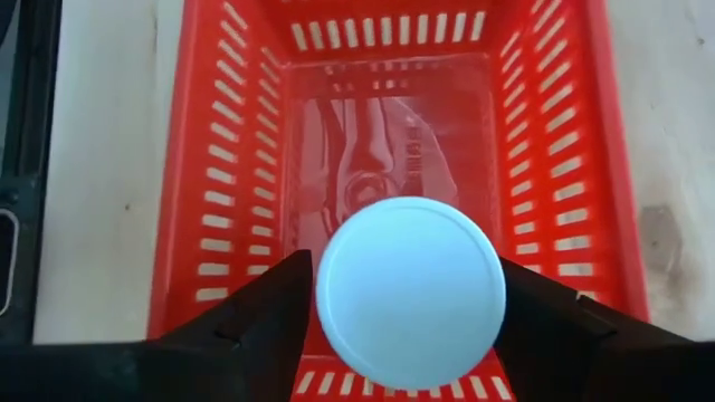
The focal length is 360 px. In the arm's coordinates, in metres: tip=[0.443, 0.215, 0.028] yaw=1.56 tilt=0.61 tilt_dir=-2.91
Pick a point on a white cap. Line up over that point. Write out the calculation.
White cap: at (410, 292)
Where the gripper would land: (399, 263)
Gap right in the image ~ 0.005 m
Gap up in the image ~ -0.008 m
Image right, in the arm's axes = (cos(yaw), sin(yaw)) = (cos(1.56), sin(1.56)) = (0.011, 1.000)
Image up, in the arm's axes = (-sin(yaw), cos(yaw)) = (-1.000, 0.011)
Move = gap right * image right + gap up * image up = 0.005 * (0.011, 1.000) + (-0.008) * (-1.000, 0.011) = (0.008, 0.005) m
New position = tip + move = (0.443, 0.215) + (0.008, 0.005) = (0.451, 0.220) m
Distance to move = sqrt(0.008**2 + 0.005**2) = 0.009 m
Lined up to begin with (within 0.02 m)? 0.009 < 0.02, so yes
